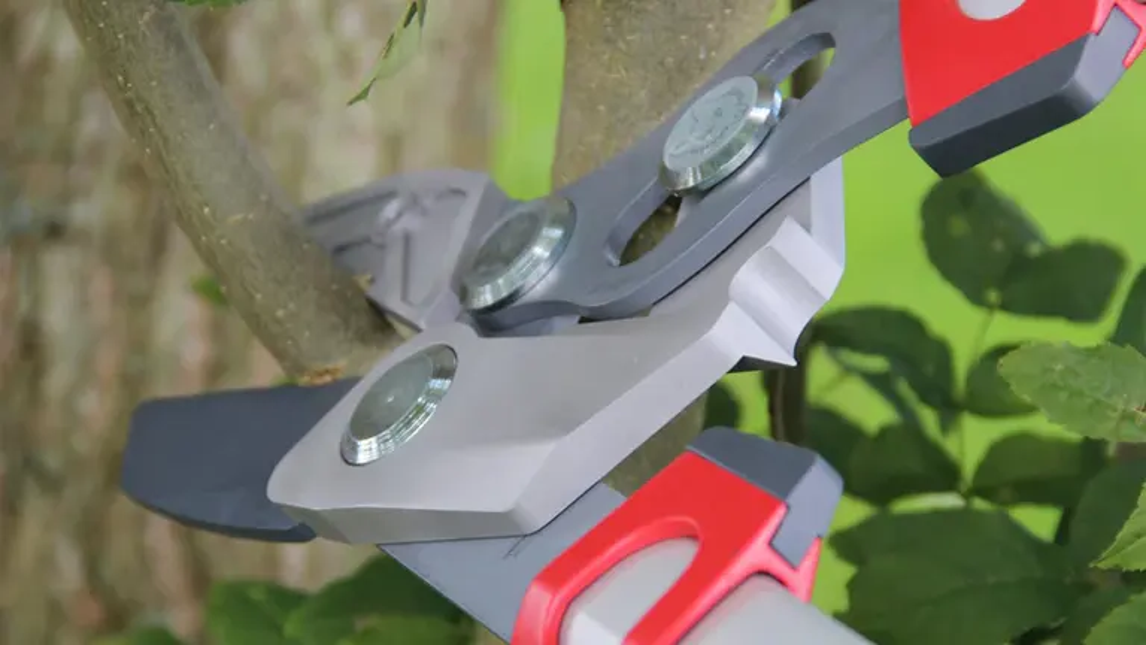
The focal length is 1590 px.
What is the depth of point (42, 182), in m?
0.48
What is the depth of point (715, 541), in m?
0.27
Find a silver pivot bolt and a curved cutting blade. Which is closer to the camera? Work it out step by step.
Silver pivot bolt: at (719, 133), depth ≈ 29.6 cm
Curved cutting blade: at (223, 457), depth ≈ 33.8 cm
Comparison: 29.6 < 33.8
Closer: silver pivot bolt
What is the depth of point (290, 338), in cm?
35.1
